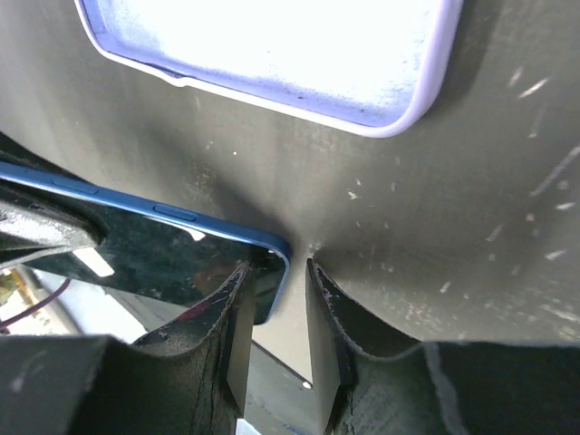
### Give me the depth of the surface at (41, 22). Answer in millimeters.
Judging by eye, the surface at (41, 22) is 199mm from the camera.

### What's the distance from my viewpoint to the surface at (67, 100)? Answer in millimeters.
The distance from the camera to the surface at (67, 100) is 228mm.

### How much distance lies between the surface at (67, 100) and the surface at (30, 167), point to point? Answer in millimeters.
Measured point to point, the surface at (67, 100) and the surface at (30, 167) are 104mm apart.

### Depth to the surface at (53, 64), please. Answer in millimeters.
The camera's distance to the surface at (53, 64) comes out to 216mm.

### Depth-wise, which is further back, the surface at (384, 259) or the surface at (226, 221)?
Between the surface at (384, 259) and the surface at (226, 221), the more distant from the lens is the surface at (226, 221).

